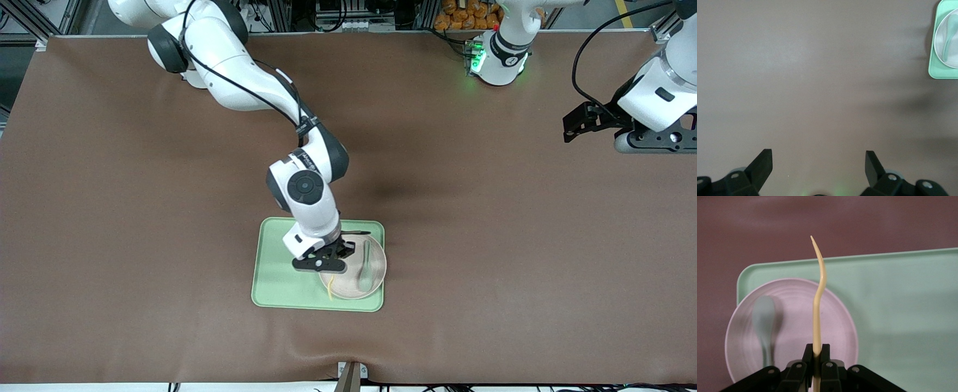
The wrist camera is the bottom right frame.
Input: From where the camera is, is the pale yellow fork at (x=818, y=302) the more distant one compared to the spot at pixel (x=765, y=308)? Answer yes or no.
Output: no
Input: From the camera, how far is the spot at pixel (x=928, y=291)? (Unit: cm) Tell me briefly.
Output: 23.5 cm from the camera.
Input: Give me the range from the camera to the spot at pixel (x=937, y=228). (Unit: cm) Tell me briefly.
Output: The depth is 24.5 cm.
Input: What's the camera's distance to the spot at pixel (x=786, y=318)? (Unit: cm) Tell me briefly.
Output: The spot at pixel (x=786, y=318) sits about 24.9 cm away.
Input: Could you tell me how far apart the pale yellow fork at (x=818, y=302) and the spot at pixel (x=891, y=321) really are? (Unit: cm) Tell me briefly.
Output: That's roughly 13.0 cm.
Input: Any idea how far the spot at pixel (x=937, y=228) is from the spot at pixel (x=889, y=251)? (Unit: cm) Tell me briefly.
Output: Close to 8.2 cm.
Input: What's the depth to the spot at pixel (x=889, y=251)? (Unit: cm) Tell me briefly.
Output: The spot at pixel (x=889, y=251) sits about 24.9 cm away.
